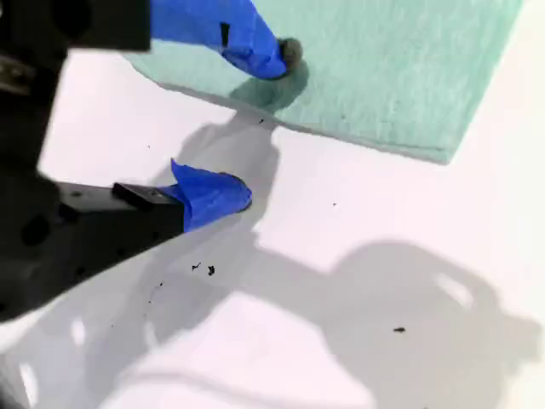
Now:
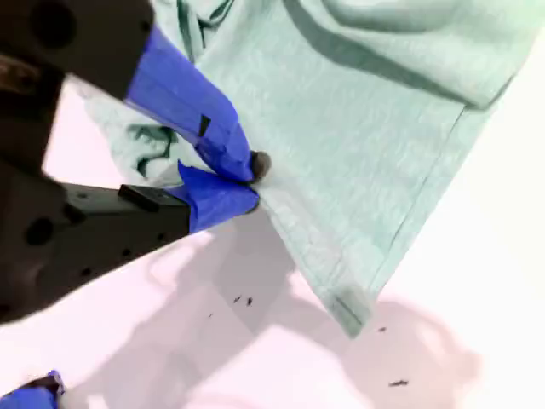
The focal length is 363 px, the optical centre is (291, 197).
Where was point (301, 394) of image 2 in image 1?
out of view
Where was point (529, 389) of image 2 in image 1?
out of view
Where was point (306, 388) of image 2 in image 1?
out of view
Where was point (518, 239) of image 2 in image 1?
out of view
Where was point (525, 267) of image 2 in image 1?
out of view
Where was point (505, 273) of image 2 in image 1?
out of view
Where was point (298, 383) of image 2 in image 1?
out of view
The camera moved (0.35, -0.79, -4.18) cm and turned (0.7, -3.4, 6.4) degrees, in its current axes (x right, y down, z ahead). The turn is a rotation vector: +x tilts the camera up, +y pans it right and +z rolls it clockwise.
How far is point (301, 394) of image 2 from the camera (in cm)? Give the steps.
Match in image 1: out of view, so can't triangulate
Estimated depth ~ 17.3 cm
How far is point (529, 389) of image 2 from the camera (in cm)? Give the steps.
Match in image 1: out of view, so can't triangulate
Estimated depth ~ 14.0 cm
